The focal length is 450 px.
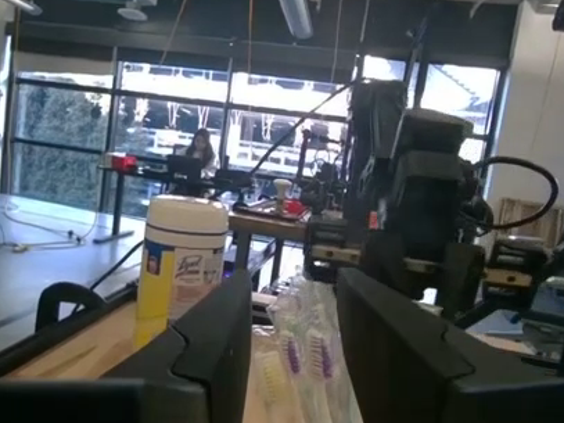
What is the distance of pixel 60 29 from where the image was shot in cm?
490.0

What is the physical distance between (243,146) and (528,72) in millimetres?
2850

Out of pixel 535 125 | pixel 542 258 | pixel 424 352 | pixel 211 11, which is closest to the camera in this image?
pixel 424 352

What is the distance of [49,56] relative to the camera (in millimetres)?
4926

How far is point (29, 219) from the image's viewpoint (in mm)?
4596

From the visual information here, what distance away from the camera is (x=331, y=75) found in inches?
182.10

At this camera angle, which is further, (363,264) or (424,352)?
(363,264)

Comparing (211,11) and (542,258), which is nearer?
(542,258)

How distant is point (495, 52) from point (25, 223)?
5023 mm

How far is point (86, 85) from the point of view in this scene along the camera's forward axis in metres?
4.894

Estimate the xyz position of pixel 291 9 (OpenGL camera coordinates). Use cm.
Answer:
(8.6, 188.6, -417.1)

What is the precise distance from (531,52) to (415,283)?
4866 millimetres

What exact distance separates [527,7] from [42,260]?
4964mm

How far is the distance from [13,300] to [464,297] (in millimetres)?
3070

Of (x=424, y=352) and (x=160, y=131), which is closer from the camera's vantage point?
(x=424, y=352)

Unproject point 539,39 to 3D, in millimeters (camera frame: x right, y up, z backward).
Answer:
(2445, 1634, -4358)

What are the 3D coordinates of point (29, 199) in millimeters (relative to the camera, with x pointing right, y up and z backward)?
(-2905, 143, -4994)

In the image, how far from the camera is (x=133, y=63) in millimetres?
4830

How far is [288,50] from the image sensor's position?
4.650 metres

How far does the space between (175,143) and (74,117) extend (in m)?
1.229

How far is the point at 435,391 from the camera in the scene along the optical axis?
0.062 m

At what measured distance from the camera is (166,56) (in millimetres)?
4785

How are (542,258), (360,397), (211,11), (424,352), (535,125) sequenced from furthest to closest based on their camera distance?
(211,11), (535,125), (542,258), (360,397), (424,352)
